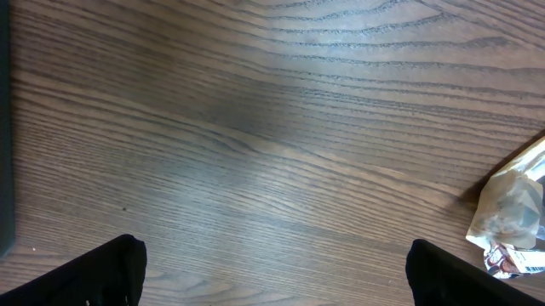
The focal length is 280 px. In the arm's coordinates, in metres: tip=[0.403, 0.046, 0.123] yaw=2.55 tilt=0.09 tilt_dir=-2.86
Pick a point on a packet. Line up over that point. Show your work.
Packet: pixel (506, 230)
Going straight down, the gripper lands at: (263, 132)
Gap right in the image ≈ 0.200 m
Gap up in the image ≈ -0.075 m
Image right, in the arm's axes = (cos(yaw), sin(yaw)) = (cos(2.55), sin(2.55)) = (-0.830, 0.558)
Image up, in the arm's axes = (-sin(yaw), cos(yaw)) = (-0.558, -0.830)
Move = gap right * image right + gap up * image up = 0.200 * (-0.830, 0.558) + (-0.075) * (-0.558, -0.830) = (-0.124, 0.174) m
Goal = tip + move = (0.403, 0.046) + (-0.124, 0.174) = (0.279, 0.220) m
Distance to move = sqrt((-0.124)^2 + 0.174^2) = 0.214 m
Already lined up (within 0.02 m)? 0.214 >= 0.02, so no
